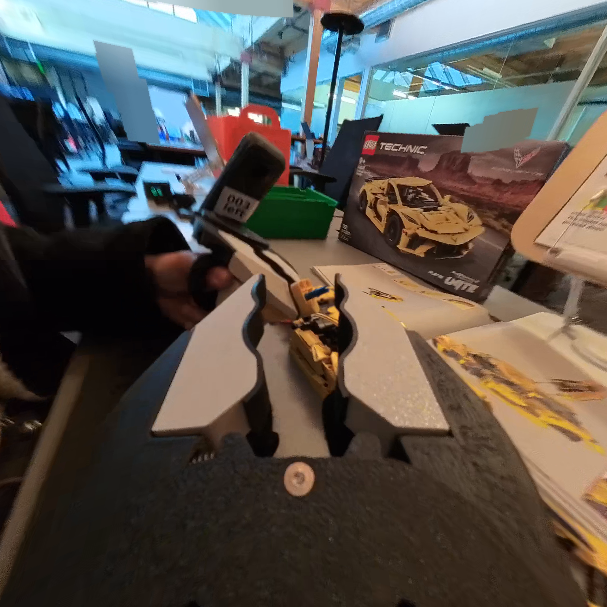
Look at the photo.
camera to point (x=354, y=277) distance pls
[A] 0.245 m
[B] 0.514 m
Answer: B
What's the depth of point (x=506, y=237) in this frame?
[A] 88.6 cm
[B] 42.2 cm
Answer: B
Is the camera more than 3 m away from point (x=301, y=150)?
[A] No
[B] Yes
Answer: B
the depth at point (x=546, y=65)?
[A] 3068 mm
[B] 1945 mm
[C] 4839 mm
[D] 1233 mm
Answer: A
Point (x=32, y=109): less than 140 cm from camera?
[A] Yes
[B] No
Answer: B
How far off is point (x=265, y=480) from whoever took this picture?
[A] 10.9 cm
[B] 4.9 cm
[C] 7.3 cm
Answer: B
